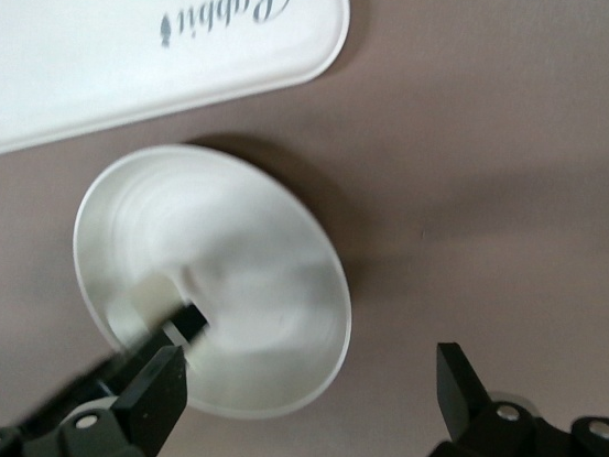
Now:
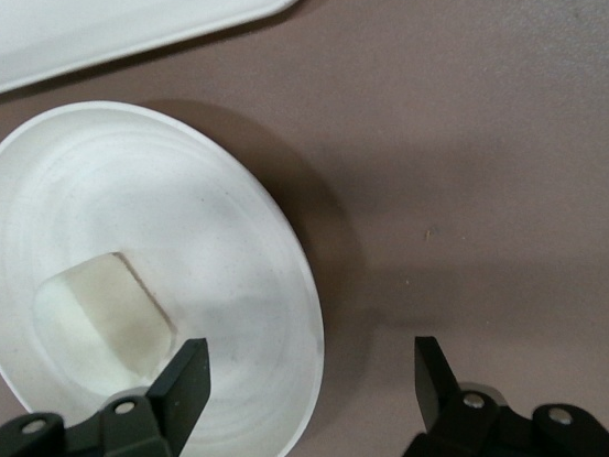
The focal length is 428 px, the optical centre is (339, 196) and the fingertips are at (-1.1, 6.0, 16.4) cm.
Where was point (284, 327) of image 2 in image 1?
[314, 313]
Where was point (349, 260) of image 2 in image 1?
[365, 255]
